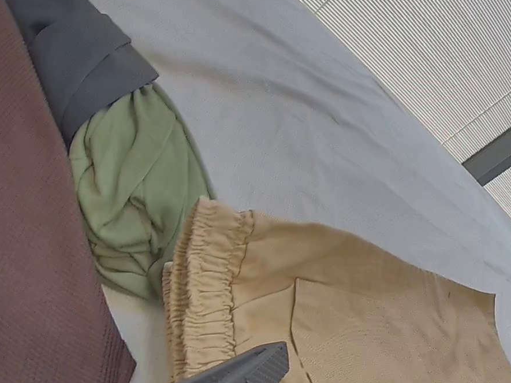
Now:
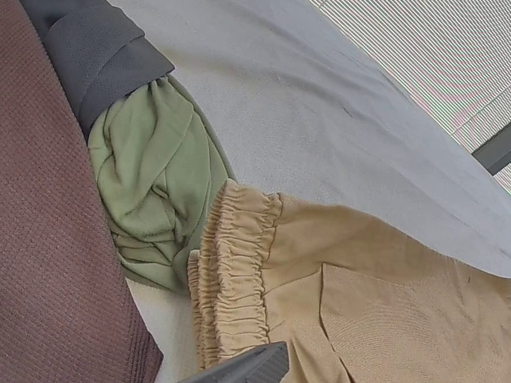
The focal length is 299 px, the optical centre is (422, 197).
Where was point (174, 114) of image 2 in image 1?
[154, 124]
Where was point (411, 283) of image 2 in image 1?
[387, 297]
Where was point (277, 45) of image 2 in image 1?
[268, 51]
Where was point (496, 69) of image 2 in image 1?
[491, 79]
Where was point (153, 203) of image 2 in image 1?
[130, 214]
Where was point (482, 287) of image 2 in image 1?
[463, 302]
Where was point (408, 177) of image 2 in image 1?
[394, 187]
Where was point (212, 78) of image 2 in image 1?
[198, 85]
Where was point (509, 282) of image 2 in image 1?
[491, 297]
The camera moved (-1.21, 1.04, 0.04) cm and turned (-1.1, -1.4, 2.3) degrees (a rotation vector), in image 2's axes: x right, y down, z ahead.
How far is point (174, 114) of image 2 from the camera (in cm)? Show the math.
In image 1: (154, 124)
Lens distortion: too large to triangulate
Estimated depth ≈ 15.4 cm
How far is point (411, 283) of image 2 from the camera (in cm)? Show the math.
In image 1: (387, 297)
Lens distortion: small
Corrected for the turn = (387, 297) rotated by (1.1, 1.4, -2.3) degrees = (398, 292)
Disparity in x = 398 − 411 = -13 px
Pixels from centre = 398 − 422 = -24 px
Depth = (focal length × move right − pixels from centre × move ahead) ÷ disparity = (299 × (-1.21) − (-24) × 0.04) ÷ (-13) = (-361.79 − (-0.96)) ÷ (-13) = -360.83 ÷ (-13) = 27.8 cm
